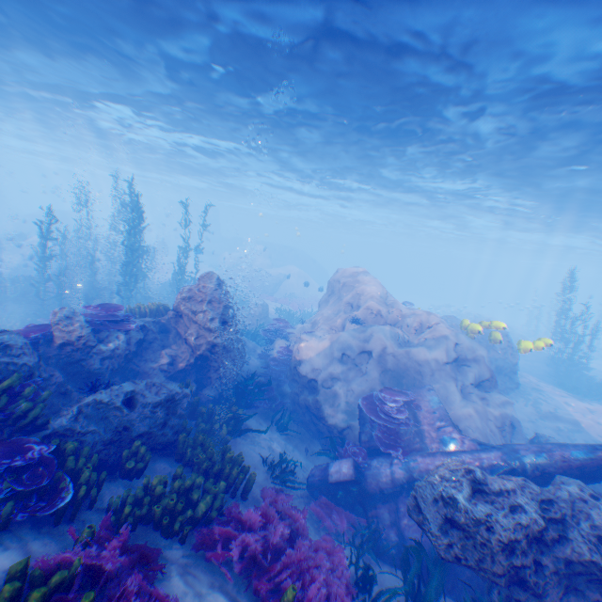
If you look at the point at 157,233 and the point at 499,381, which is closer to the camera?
the point at 499,381

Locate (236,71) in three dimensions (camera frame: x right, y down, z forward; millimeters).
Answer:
(-2636, -9369, 12312)

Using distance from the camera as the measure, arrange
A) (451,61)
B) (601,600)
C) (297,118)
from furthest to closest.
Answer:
(297,118) → (451,61) → (601,600)

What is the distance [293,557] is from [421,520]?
2448 mm

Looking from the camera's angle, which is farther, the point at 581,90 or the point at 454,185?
the point at 454,185

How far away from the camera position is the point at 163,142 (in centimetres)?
2453

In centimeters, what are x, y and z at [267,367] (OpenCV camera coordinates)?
(-150, 297, 1348)

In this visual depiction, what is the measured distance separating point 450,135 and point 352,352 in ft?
37.9

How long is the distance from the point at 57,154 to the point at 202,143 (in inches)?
1162

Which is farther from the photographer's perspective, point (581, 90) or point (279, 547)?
point (581, 90)

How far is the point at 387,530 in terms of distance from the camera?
7.47 m

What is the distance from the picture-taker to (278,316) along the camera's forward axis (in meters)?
24.9

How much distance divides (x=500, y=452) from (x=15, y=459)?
9.58 meters

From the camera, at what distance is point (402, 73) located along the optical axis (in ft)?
34.7

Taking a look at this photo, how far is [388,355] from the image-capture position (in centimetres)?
1150

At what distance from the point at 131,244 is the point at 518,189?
24.8m

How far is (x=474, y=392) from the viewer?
34.4 ft

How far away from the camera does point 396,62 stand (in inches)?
396

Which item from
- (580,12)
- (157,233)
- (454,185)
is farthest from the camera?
(157,233)

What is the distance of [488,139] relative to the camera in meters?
14.2

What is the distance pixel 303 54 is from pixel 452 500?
1344cm

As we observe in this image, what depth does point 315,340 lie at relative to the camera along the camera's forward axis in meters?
12.7

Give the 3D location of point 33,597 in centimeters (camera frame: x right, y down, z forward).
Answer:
(-268, 297, 301)
